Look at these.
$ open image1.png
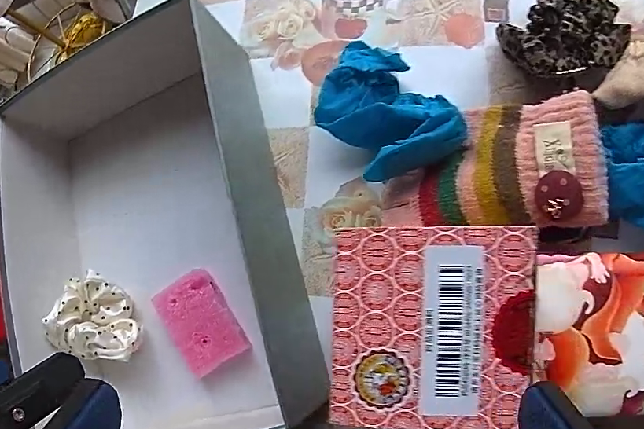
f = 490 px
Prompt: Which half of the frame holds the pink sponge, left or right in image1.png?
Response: left

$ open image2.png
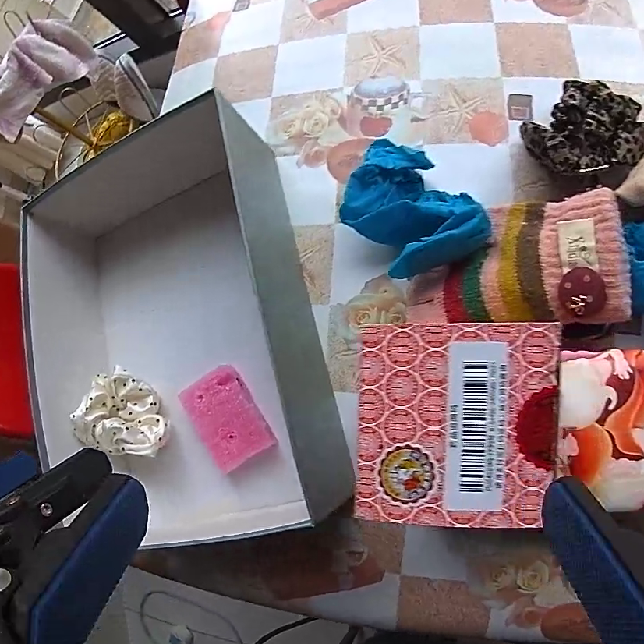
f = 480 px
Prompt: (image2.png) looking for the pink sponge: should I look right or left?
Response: left

